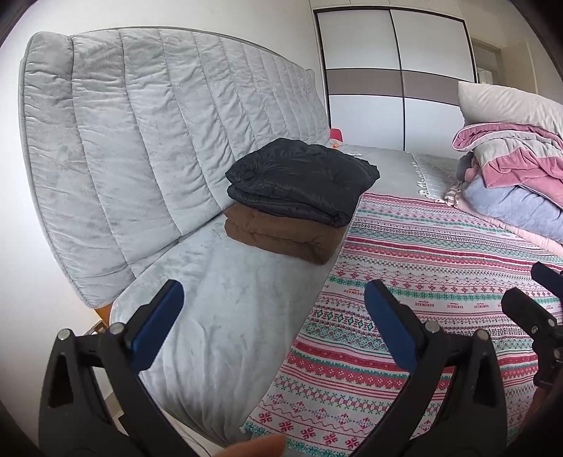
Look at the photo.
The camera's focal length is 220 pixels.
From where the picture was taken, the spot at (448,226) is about 0.502 meters away.
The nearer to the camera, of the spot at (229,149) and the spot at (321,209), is the spot at (321,209).
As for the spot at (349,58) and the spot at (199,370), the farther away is the spot at (349,58).
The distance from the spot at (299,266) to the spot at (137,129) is 0.460 meters.
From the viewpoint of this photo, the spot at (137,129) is 0.351 meters away.
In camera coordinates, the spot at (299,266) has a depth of 0.442 meters.
